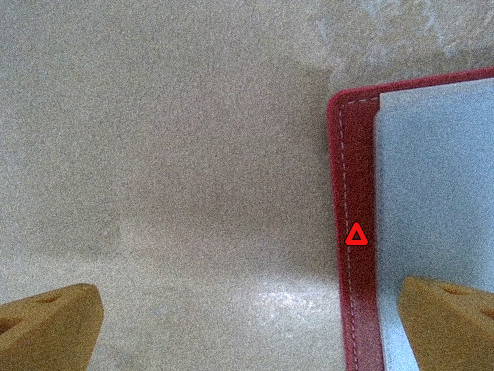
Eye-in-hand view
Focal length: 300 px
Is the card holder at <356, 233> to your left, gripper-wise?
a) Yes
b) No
b) No
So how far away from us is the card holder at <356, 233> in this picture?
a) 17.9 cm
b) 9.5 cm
b) 9.5 cm
